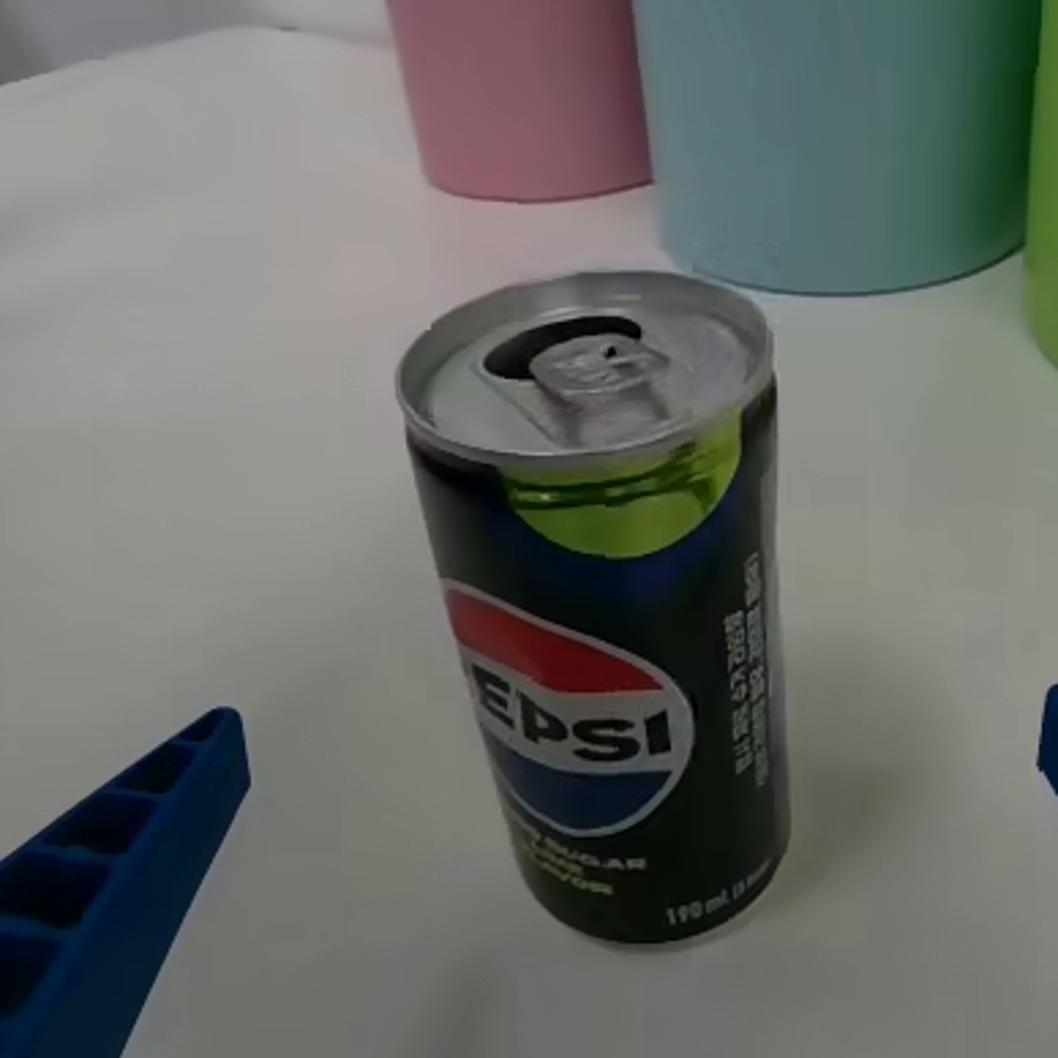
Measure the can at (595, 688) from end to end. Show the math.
Physical span ≈ 11.1 cm
Edge pixels: (584, 273), (603, 936)
Apparent span = √((603 − 584)² + (936 − 273)²) = 663 px
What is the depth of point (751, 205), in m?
0.376
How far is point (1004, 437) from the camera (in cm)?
30.0
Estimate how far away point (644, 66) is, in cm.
39.2
